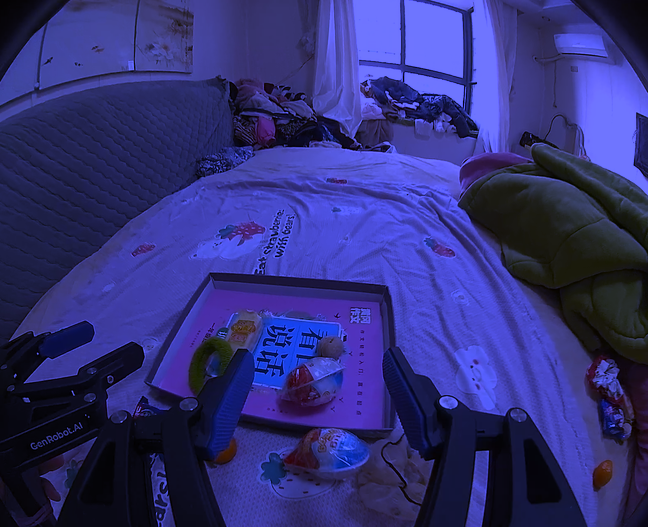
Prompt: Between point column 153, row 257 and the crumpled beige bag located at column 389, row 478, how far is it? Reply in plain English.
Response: ~23.6 inches

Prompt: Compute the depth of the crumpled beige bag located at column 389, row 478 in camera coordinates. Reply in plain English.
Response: About 5.9 inches from the camera.

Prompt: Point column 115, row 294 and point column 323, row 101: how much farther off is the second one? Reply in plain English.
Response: Looks like 62.0 inches.

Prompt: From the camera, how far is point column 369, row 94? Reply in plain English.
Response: I'd estimate 88.6 inches.

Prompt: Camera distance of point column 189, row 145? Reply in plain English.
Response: I'd estimate 41.8 inches.

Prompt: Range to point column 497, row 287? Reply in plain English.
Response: Its depth is about 15.5 inches.

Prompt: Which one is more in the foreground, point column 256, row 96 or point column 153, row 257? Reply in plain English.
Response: The nearer one is point column 153, row 257.

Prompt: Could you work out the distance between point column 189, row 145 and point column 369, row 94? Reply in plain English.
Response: ~80.5 inches

